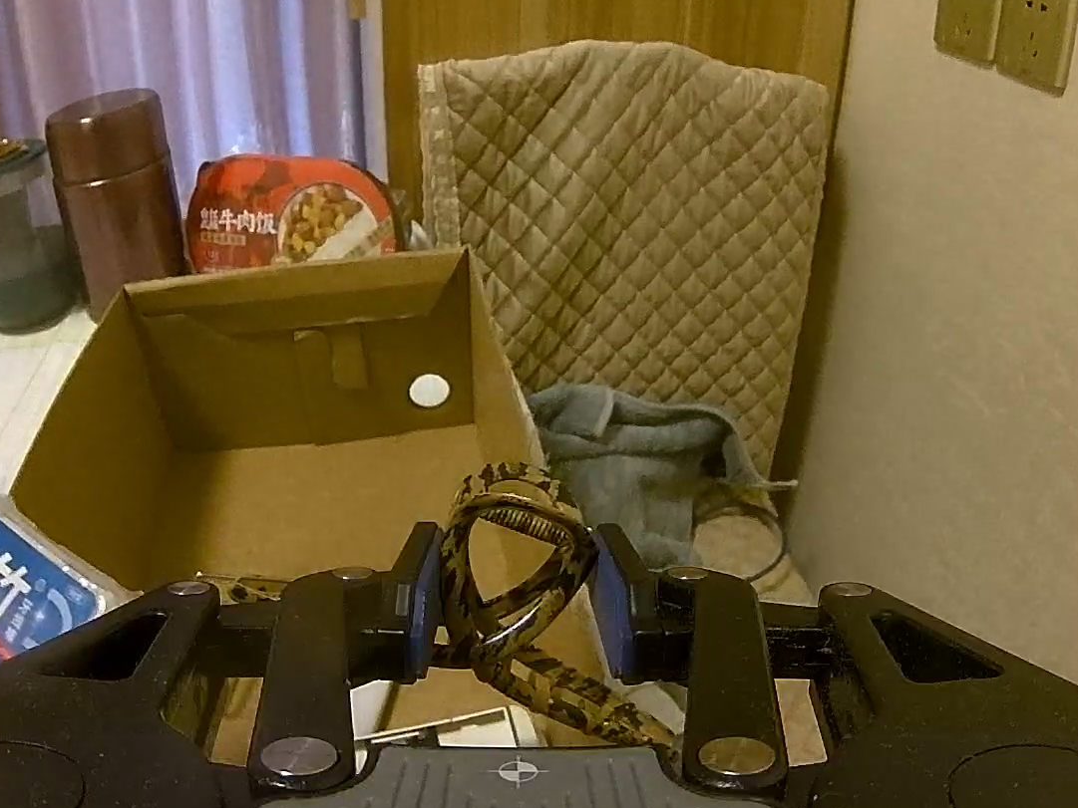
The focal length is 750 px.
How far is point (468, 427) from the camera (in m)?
0.490
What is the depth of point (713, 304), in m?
0.762
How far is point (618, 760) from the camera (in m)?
0.058
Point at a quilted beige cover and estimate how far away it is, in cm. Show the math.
Position in the image: (631, 192)
Endpoints: (576, 381), (637, 44)
Size in pixels = √((637 − 576)² + (381 − 44)²) = 342 px
True size ≈ 34.0 cm
Depth = focal length × true size ÷ size in pixels = 750 × 34.0 ÷ 342 = 74.6 cm
